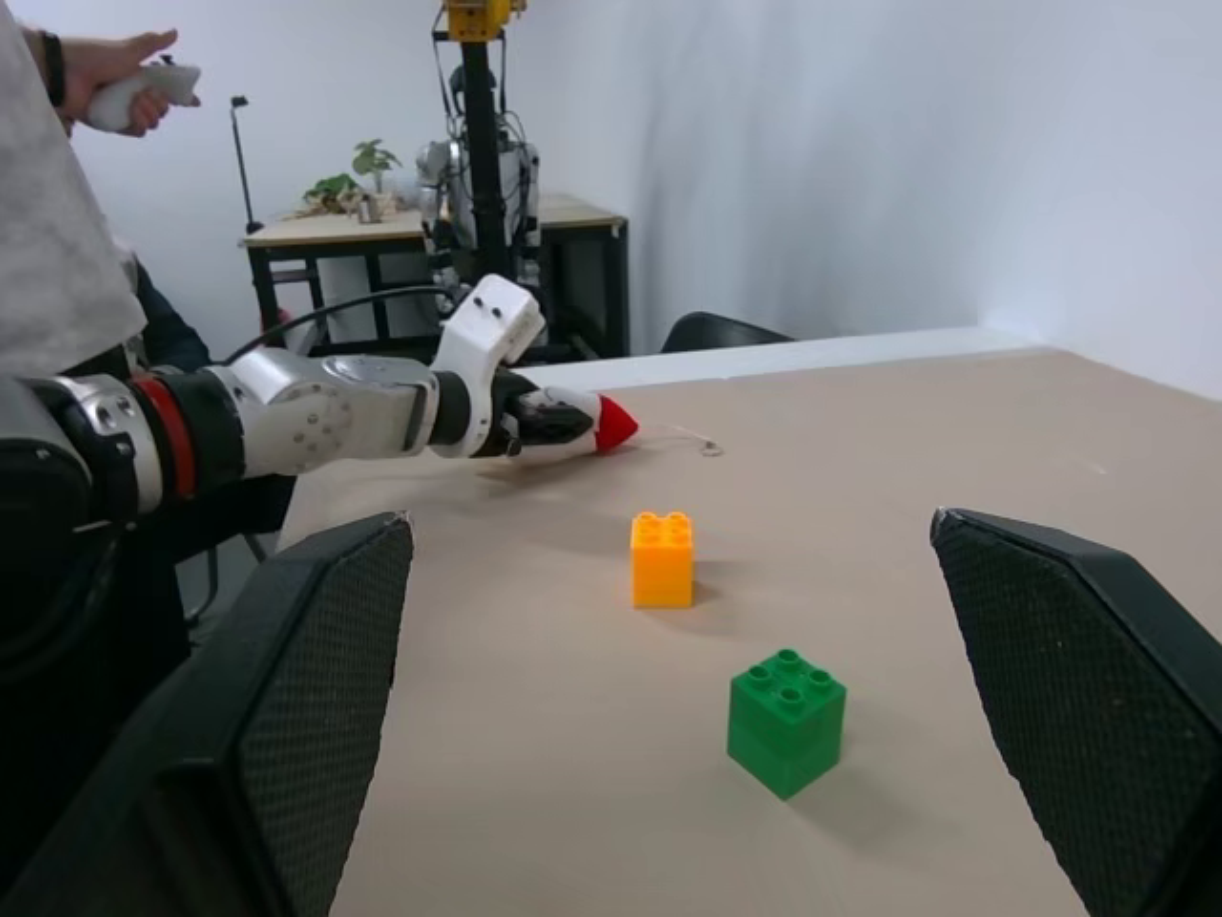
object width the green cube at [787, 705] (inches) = 2.0
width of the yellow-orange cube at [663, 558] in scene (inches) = 1.1
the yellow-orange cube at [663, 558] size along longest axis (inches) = 1.8
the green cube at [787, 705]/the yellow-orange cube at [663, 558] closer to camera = green cube
